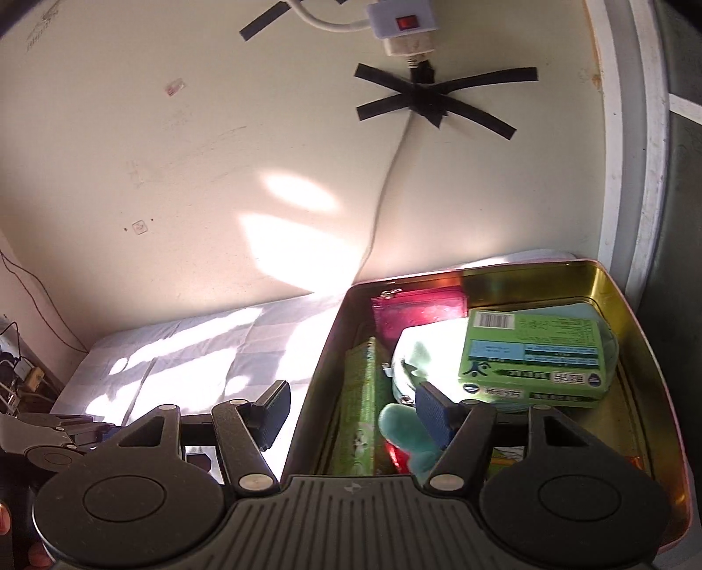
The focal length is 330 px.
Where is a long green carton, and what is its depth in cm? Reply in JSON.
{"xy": [361, 394], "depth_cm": 29.3}
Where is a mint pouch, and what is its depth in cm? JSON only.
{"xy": [425, 346], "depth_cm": 29.5}
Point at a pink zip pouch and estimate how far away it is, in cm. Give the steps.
Location: (420, 311)
Edge pixels: (375, 325), (466, 301)
Size in pixels = √((466 − 375)² + (325 − 301)²) = 94 px
Actual size ≈ 9.9 cm
Depth = focal length × actual size / size in pixels = 330 × 9.9 / 94 = 34.8 cm
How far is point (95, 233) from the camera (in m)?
0.484
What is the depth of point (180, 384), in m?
0.442
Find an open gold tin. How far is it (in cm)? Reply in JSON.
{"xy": [548, 280], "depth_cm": 32.7}
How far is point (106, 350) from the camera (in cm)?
61.6
